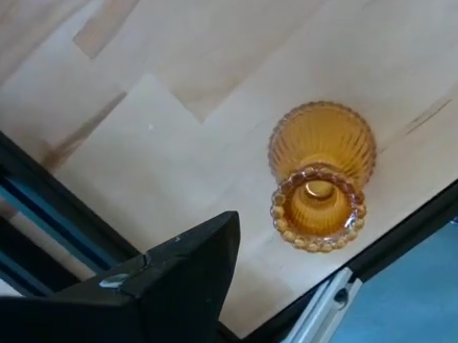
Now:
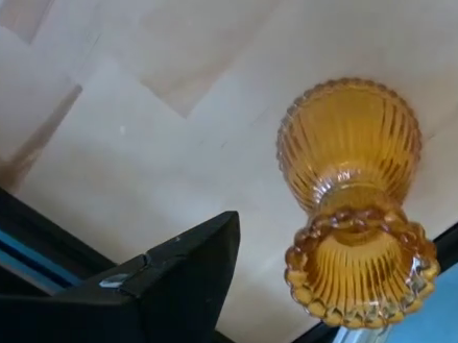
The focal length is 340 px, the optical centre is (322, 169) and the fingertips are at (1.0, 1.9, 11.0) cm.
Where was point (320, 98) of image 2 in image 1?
[303, 114]
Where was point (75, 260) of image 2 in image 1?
[101, 233]
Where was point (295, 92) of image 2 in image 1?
[285, 109]
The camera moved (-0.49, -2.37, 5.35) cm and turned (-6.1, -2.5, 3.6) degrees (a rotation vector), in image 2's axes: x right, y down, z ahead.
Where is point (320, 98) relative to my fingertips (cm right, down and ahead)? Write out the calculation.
Same point in image 1: (303, 114)
Lens distortion: small
With the camera's turn undone = (303, 114) rotated by (6.1, 2.5, -3.6) degrees = (313, 77)
Parallax in y = 77 - 98 = -21 px
Pixels from centre = 77 - 169 = -92 px
Depth = (focal length * move down - pixels from centre * move ahead) / parallax = (340 * (-2.37) - (-92) * 5.35) / (-21) = (-805.8 - (-492.2)) / (-21) = -313.6 / (-21) = 14.9 cm
Right of the camera = (x - centre x) * depth / focal length = (320 - 322) * 14.9 / 340 = -0.1 cm
Down from the camera = (y - centre y) * depth / focal length = (98 - 169) * 14.9 / 340 = -3.1 cm
From the fingertips = (right, down, depth) - fingertips = (-0.1, -3.1, 14.9) - (1.0, 1.9, 11.0) = (-1.1, -5.0, 3.9) cm
Would closing now pinch that exact spot? no
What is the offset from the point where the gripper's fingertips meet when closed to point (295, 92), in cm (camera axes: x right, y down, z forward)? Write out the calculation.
Same point in image 1: (285, 109)
Lens distortion: small
With the camera's turn undone = (285, 109) rotated by (6.1, 2.5, -3.6) degrees = (294, 73)
Parallax in y = 73 - 92 = -19 px
Pixels from centre = 73 - 169 = -96 px
Depth = (focal length * move down - pixels from centre * move ahead) / parallax = (340 * (-2.37) - (-96) * 5.35) / (-19) = (-805.8 - (-513.6)) / (-19) = -292.2 / (-19) = 15.4 cm
Right of the camera = (x - centre x) * depth / focal length = (295 - 322) * 15.4 / 340 = -1.2 cm
Down from the camera = (y - centre y) * depth / focal length = (92 - 169) * 15.4 / 340 = -3.5 cm
From the fingertips = (right, down, depth) - fingertips = (-1.2, -3.5, 15.4) - (1.0, 1.9, 11.0) = (-2.2, -5.4, 4.4) cm
Would closing now pinch that exact spot? no
